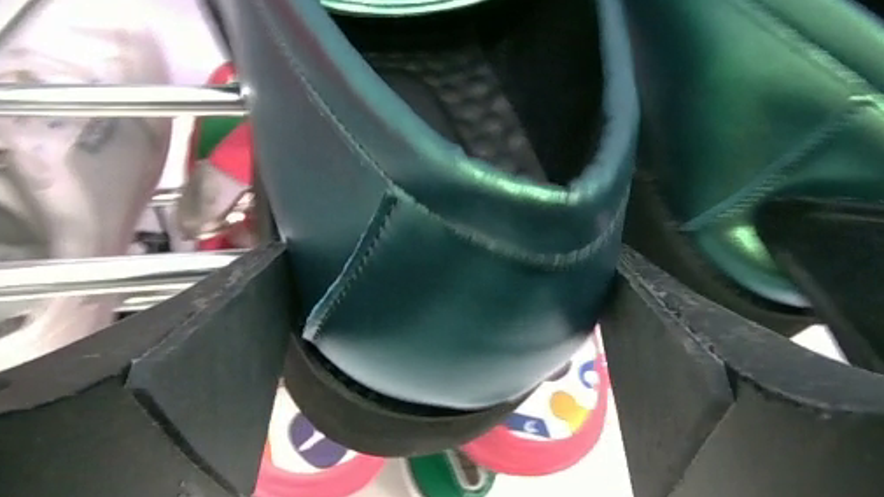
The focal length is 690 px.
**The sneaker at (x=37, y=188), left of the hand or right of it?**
left

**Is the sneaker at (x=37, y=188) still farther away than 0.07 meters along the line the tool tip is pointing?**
yes

